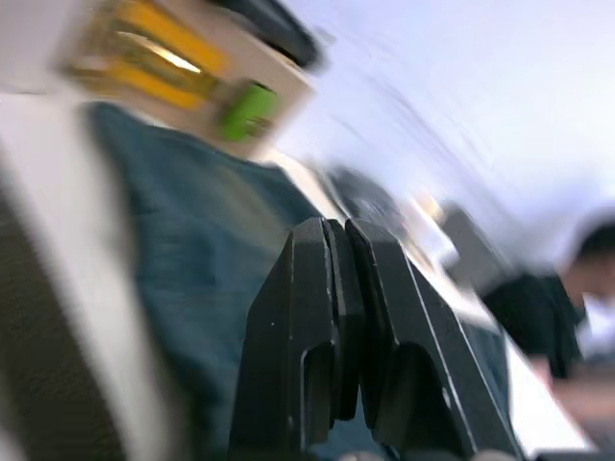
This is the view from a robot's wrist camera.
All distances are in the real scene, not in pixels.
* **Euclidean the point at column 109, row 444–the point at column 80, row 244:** 11 cm
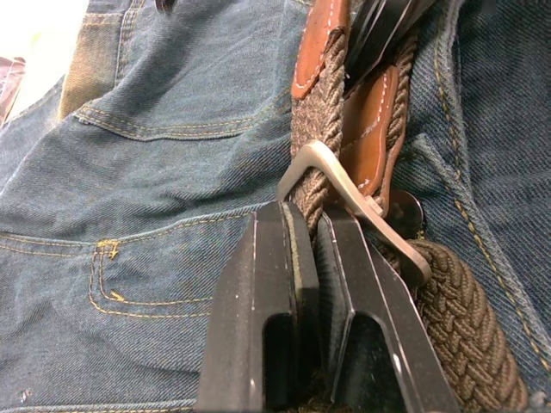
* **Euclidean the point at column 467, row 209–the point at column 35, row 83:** 51 cm
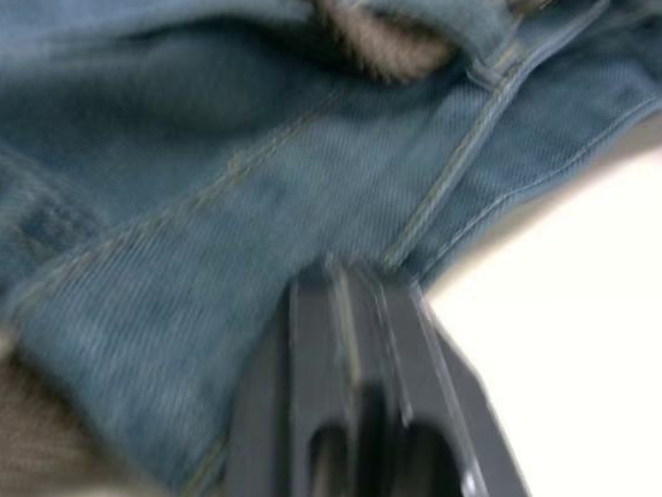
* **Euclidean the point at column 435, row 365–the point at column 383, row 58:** 7 cm
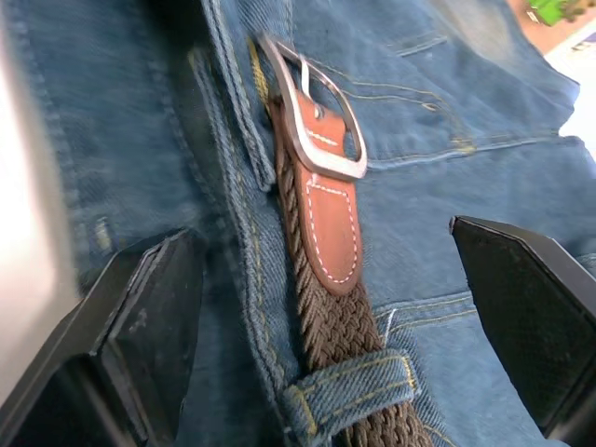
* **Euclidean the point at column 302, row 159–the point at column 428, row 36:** 21 cm
